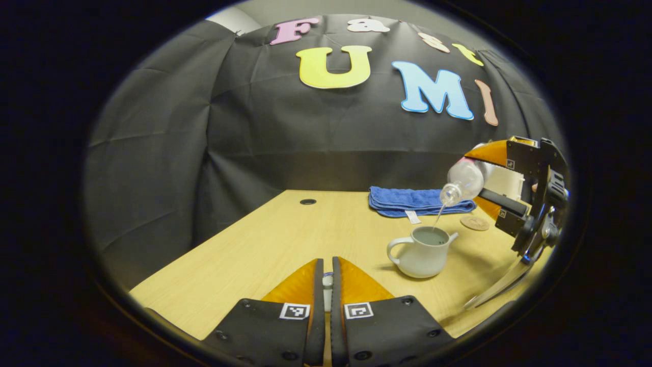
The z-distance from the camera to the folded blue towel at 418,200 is 0.47m.
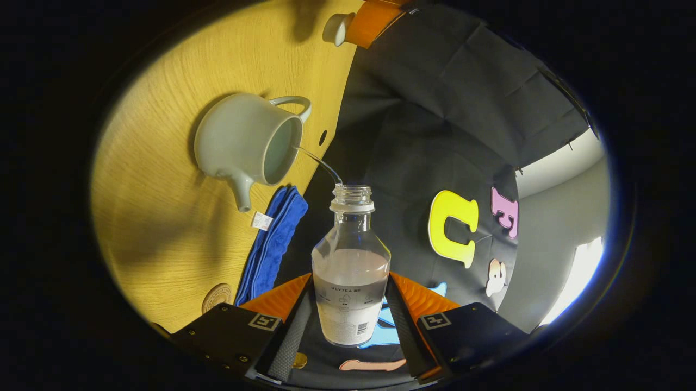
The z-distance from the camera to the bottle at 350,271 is 0.09m.
